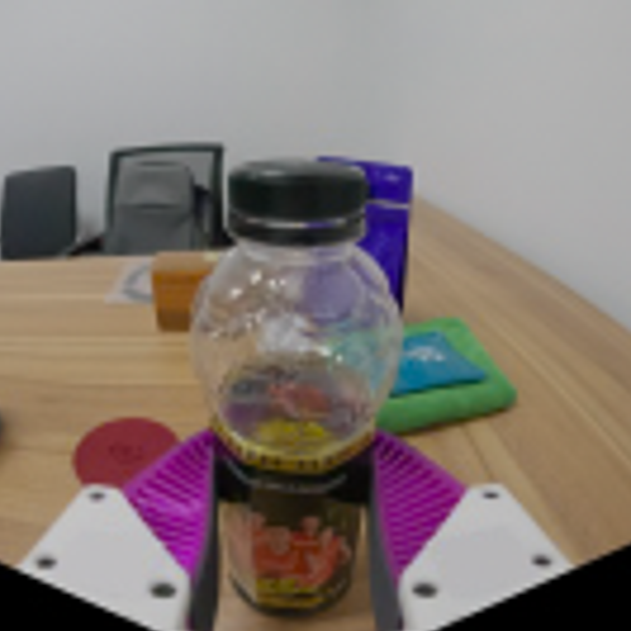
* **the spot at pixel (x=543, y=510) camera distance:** 253 mm
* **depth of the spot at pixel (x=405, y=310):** 560 mm
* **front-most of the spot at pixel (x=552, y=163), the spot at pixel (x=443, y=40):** The spot at pixel (x=552, y=163)
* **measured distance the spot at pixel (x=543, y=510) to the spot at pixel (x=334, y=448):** 245 mm
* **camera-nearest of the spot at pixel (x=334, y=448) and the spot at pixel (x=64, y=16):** The spot at pixel (x=334, y=448)
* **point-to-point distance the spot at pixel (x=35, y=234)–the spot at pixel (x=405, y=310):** 1500 mm
